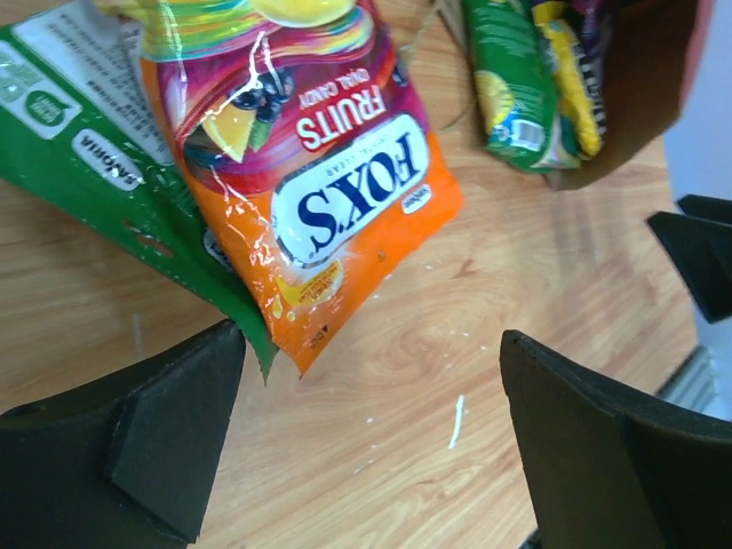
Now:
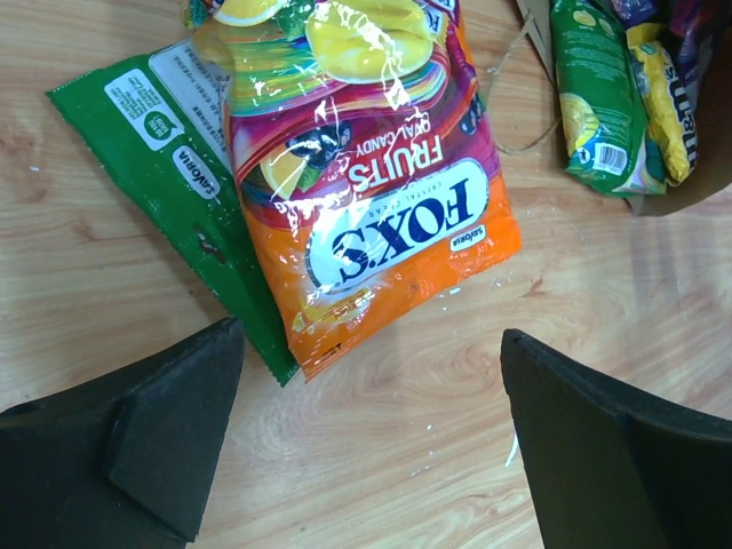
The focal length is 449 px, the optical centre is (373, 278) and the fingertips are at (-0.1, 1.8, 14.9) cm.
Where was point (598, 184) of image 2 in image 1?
[518, 161]
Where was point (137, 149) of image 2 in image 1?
[24, 139]
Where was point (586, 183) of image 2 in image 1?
[506, 160]
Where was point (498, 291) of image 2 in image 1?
[429, 274]
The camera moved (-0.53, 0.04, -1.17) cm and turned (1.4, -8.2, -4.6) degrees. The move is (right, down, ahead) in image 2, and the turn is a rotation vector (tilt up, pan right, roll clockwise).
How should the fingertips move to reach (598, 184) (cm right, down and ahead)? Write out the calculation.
Same point in image 1: (518, 161)
Lens distortion: small
Corrected for the turn = (518, 161) rotated by (-1.4, 8.2, 4.6) degrees = (601, 181)
Shift in x = 601 - 598 = 3 px, too small to triangulate
Estimated depth: about 33.0 cm
Right of the camera: about 16.8 cm
Down from the camera: about -7.0 cm
Offset = (right, down, depth) - fingertips = (16.8, -7.0, 33.0) - (-0.1, 1.8, 14.9) = (16.9, -8.8, 18.1) cm
Between the fingers? no
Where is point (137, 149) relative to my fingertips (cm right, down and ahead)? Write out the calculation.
Same point in image 1: (24, 139)
Lens distortion: small
Corrected for the turn = (24, 139) rotated by (-1.4, 8.2, 4.6) degrees = (130, 140)
Shift in y = 140 - 149 = -9 px, too small to triangulate
Estimated depth: about 16.7 cm
Right of the camera: about -8.9 cm
Down from the camera: about -4.9 cm
Offset = (right, down, depth) - fingertips = (-8.9, -4.9, 16.7) - (-0.1, 1.8, 14.9) = (-8.8, -6.7, 1.8) cm
Between the fingers? no
